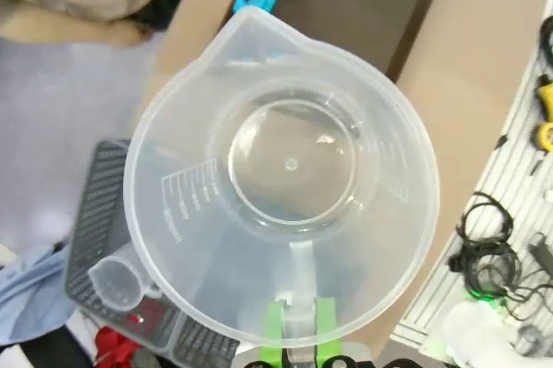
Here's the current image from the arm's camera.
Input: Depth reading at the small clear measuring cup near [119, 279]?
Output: 59.8 cm or so.
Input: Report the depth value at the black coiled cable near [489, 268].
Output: That's 72.4 cm.
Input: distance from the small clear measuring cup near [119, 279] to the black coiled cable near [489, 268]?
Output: I get 78.2 cm.
